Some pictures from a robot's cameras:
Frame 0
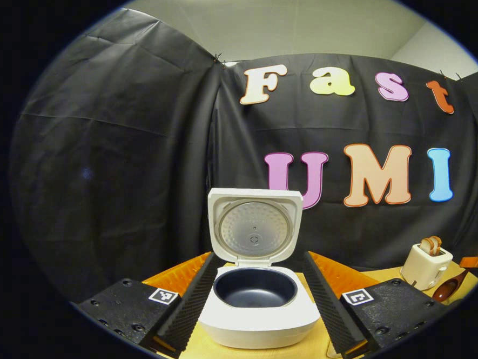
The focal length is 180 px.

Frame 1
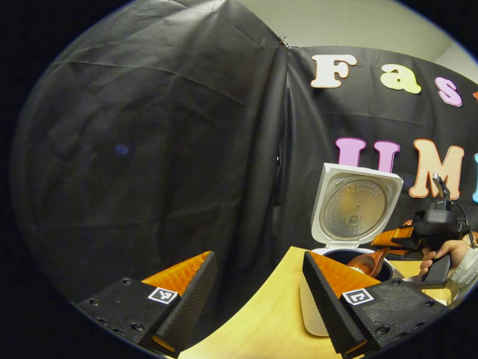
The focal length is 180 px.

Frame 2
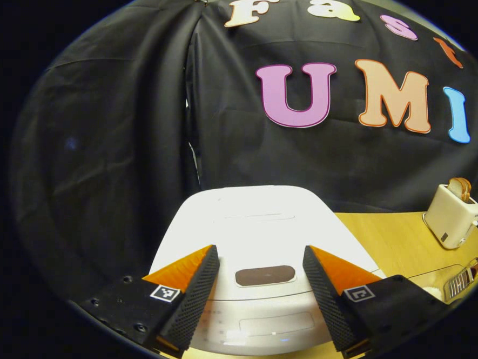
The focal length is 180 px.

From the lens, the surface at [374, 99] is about 337mm away.
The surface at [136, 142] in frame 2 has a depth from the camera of 431mm.
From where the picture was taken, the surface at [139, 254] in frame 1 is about 323mm away.
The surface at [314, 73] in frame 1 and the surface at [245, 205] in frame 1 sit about 958mm from each other.
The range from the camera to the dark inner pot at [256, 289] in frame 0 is 416mm.
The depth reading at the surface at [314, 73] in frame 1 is 788mm.
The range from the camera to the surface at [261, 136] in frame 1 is 745mm.
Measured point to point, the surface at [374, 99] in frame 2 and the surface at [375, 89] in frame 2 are 39mm apart.
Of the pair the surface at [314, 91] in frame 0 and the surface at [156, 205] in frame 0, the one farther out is the surface at [314, 91] in frame 0.
